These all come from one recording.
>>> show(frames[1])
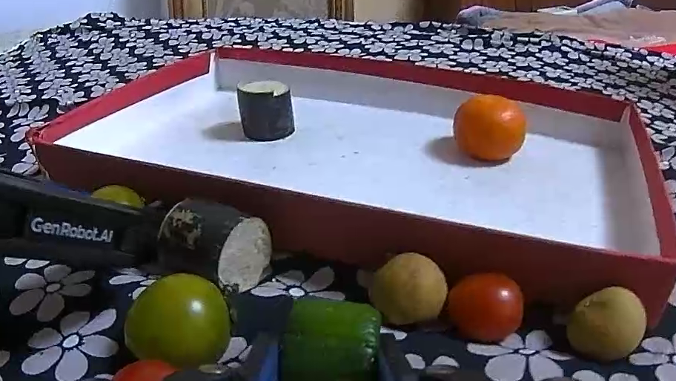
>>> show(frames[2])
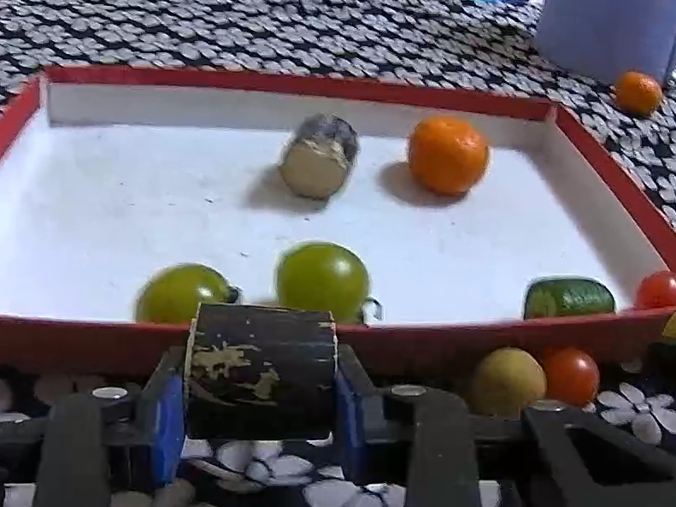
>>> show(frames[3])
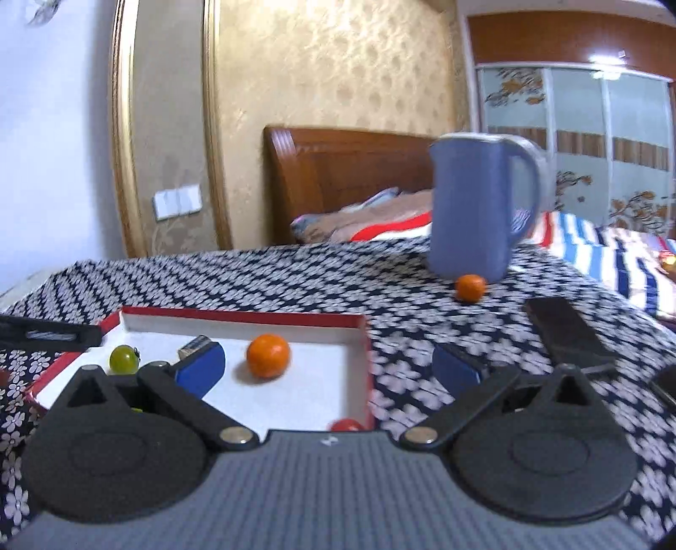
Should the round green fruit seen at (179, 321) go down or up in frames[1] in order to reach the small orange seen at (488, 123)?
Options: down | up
up
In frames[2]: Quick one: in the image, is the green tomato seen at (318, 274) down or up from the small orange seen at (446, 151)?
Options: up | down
down
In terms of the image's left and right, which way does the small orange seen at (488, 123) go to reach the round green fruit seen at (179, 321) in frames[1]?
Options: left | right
left
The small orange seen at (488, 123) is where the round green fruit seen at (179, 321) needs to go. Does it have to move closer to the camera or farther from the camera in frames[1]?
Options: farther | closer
farther
